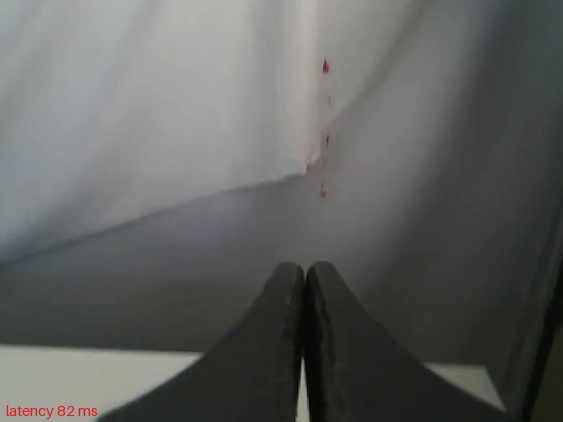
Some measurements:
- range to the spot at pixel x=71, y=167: 967 millimetres
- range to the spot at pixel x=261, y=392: 65 millimetres
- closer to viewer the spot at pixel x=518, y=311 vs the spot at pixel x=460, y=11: the spot at pixel x=460, y=11
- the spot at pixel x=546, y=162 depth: 945 millimetres
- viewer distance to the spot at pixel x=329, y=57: 883 millimetres
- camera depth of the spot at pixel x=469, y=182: 976 millimetres
